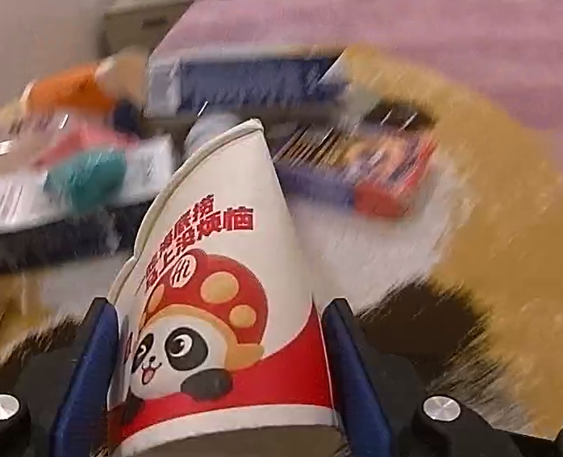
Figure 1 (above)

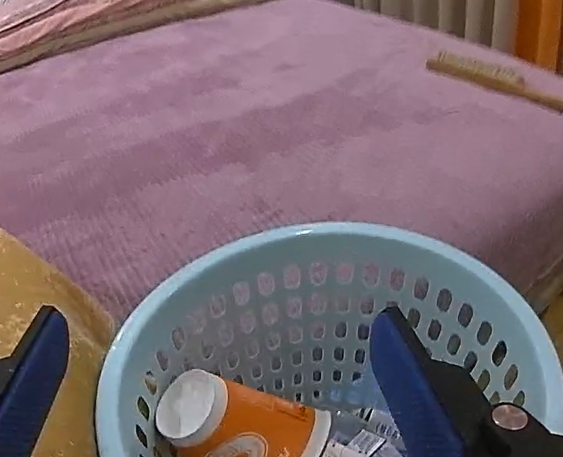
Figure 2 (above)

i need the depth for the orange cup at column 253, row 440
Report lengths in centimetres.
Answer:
30.0
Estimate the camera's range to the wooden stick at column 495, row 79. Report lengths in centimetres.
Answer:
99.3
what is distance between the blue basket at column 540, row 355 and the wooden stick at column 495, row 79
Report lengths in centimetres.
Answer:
89.4
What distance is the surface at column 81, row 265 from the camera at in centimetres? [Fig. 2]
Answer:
60.7
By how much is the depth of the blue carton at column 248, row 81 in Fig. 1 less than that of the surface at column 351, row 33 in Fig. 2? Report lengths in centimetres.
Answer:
103.3
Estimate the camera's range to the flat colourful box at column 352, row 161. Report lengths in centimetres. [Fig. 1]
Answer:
29.1
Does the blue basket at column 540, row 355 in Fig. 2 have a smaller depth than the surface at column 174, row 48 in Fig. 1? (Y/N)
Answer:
Y
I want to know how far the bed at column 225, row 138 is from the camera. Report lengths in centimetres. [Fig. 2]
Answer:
86.3
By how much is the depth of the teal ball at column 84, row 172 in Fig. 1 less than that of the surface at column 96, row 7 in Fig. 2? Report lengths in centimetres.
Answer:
122.0
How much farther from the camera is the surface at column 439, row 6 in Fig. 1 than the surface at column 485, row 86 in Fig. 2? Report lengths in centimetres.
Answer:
25.0
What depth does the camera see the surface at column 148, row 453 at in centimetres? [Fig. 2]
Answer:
26.6
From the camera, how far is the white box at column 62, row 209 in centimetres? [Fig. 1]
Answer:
25.9
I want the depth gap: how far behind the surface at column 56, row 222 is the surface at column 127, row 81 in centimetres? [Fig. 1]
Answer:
8.4
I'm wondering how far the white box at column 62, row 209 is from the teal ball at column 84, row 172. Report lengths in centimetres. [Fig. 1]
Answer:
3.7
